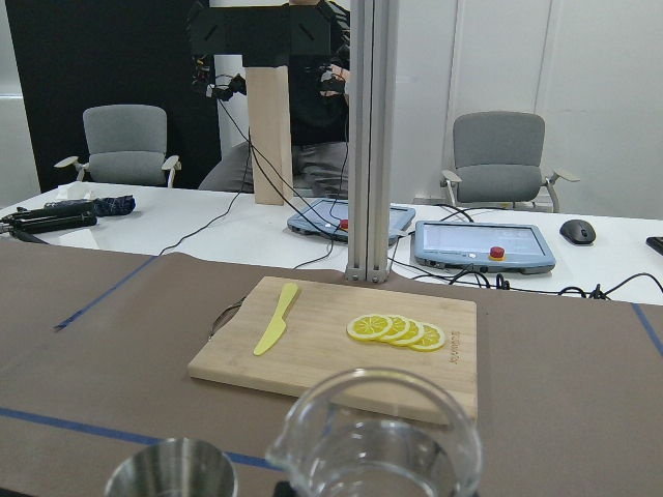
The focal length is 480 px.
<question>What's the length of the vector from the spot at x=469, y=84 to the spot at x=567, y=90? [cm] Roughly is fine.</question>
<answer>Roughly 46 cm.</answer>
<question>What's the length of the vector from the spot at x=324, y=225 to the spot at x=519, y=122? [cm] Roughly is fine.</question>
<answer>Roughly 147 cm.</answer>
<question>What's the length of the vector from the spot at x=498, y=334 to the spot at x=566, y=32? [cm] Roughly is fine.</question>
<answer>Roughly 213 cm.</answer>
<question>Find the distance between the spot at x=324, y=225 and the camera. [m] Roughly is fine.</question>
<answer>The depth is 1.22 m.</answer>
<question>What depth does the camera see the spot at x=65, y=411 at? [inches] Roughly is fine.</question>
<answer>Around 21 in.</answer>
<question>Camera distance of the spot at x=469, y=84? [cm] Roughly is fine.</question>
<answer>Its depth is about 241 cm.</answer>
